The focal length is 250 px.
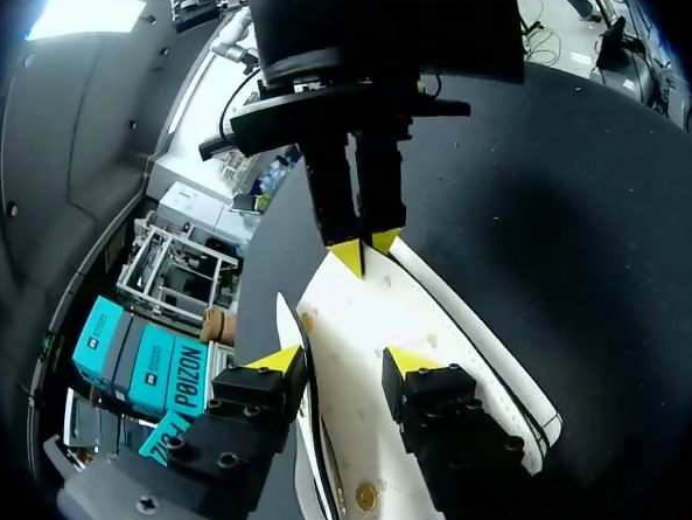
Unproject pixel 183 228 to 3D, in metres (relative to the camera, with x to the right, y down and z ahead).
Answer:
(-2.807, -0.552, 3.600)

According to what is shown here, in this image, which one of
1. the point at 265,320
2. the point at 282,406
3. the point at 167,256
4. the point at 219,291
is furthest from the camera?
the point at 219,291

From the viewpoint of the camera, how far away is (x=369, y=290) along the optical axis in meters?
0.16

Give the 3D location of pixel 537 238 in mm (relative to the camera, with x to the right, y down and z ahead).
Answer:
(113, -13, 114)

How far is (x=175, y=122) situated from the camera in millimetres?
3771

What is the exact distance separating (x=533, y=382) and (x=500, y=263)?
7.5 centimetres

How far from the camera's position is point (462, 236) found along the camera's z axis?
0.16 m

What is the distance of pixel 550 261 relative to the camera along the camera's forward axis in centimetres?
10.3

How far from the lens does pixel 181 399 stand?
26.53 inches

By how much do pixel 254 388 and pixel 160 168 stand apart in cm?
585.2

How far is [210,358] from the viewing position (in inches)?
33.83

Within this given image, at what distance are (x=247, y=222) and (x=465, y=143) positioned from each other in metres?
4.83

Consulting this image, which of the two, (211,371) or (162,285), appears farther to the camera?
(162,285)

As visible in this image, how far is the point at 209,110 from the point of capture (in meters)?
3.85

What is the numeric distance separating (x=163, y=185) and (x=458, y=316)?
19.412 feet

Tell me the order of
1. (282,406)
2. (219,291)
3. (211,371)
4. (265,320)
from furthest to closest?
(219,291), (211,371), (265,320), (282,406)

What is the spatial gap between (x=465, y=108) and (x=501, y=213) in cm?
7.2

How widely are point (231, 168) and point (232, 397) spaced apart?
5.58 metres

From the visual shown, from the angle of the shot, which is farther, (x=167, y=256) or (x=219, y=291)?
(x=219, y=291)

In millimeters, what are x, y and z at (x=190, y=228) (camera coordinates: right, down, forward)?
(-2664, -547, 3628)

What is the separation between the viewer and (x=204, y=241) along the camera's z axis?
3.77 meters

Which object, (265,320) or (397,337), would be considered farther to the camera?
(265,320)

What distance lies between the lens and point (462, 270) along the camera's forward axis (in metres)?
0.15
